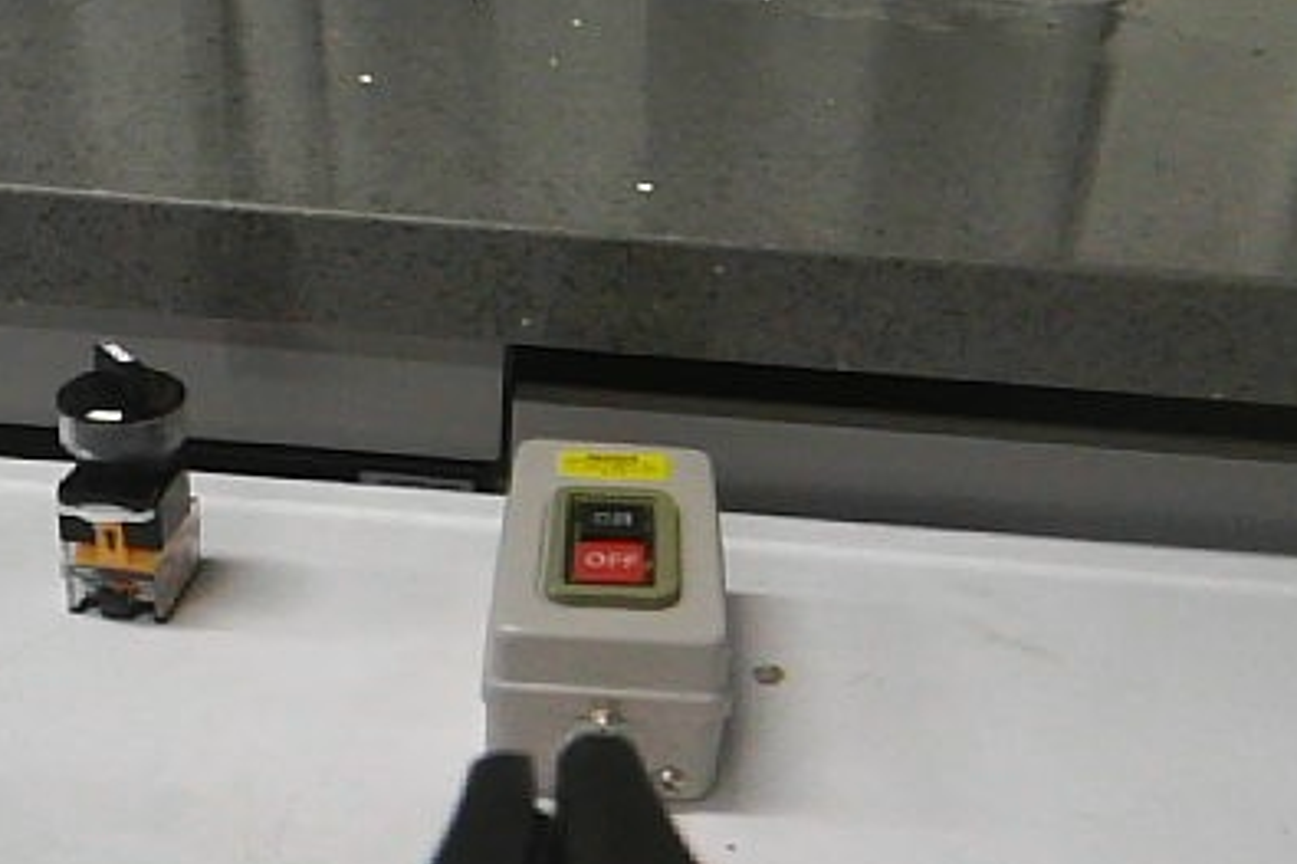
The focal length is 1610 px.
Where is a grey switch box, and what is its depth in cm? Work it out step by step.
Pixel: (609, 622)
Edge pixels: (490, 612), (726, 624)
Size in the image = sqrt((726 - 490)^2 + (624 - 612)^2) = 236 px
Real size ≈ 5.6 cm
Depth = focal length * real size / size in the image = 1610 * 5.6 / 236 = 38.2 cm
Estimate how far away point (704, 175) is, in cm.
54.5
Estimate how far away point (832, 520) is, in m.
0.53
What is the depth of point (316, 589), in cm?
47.6
